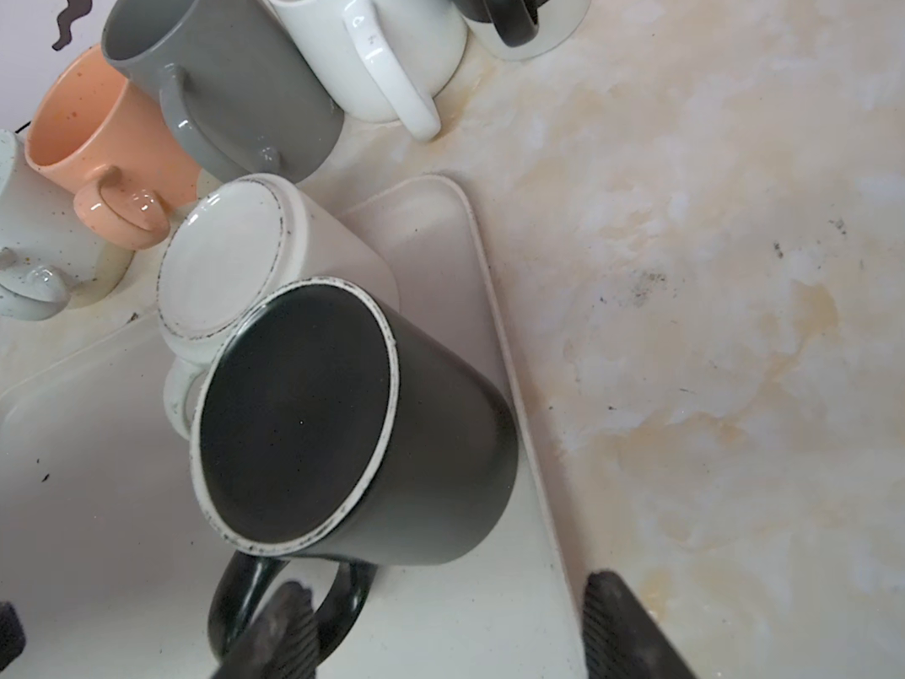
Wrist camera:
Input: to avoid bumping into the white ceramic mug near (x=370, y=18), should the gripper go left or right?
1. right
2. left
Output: 1. right
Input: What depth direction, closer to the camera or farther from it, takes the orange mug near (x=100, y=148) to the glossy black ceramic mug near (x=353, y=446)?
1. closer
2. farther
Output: 1. closer
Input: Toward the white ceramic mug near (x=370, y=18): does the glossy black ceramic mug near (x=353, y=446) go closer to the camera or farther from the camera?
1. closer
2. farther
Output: 2. farther
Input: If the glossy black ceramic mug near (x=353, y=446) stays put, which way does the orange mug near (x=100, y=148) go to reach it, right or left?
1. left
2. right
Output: 2. right
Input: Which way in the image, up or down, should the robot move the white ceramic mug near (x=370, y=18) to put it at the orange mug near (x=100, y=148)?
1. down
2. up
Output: 1. down
